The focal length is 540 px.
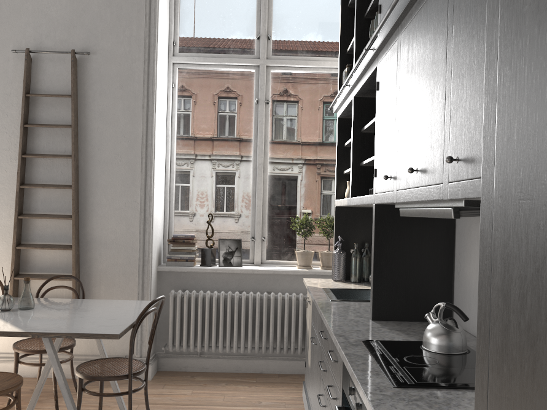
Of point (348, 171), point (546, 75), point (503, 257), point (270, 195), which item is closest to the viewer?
point (546, 75)

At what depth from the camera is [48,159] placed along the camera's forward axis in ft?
15.3

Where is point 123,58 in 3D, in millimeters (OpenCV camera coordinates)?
(-1288, -1258, 4686)

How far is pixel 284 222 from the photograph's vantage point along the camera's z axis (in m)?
5.20

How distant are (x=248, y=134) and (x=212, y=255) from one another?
3.92 feet

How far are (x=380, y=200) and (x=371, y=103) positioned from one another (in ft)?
3.75

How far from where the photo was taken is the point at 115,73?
15.4ft

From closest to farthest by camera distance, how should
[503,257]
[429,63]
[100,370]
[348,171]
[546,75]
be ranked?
[546,75]
[503,257]
[429,63]
[100,370]
[348,171]

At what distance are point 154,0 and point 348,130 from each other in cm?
202

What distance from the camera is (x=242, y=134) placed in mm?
5198

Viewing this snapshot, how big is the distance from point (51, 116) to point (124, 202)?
96 cm

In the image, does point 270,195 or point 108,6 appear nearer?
point 108,6

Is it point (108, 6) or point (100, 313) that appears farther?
point (108, 6)

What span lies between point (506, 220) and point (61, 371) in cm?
301

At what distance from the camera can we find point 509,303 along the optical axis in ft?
2.40

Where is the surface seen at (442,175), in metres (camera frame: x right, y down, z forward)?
(0.52, -0.09, 1.67)

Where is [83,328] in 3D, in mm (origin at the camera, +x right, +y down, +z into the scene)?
(-1082, 706, 3100)

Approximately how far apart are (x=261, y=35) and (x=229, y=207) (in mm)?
1658

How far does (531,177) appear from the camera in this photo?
0.68 m

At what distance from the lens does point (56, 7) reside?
4.68m

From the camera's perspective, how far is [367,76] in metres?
3.03

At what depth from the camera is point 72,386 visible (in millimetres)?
4436

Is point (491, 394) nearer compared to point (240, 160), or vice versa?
point (491, 394)
